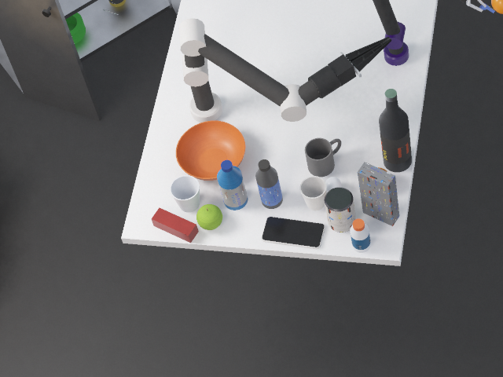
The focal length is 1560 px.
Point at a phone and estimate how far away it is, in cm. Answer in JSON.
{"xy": [293, 232], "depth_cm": 406.3}
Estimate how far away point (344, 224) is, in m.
4.017
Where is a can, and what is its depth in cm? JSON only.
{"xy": [339, 209], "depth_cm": 396.3}
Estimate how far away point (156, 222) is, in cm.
411.5
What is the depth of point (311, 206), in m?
4.084
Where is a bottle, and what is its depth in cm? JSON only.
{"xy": [269, 185], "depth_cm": 403.0}
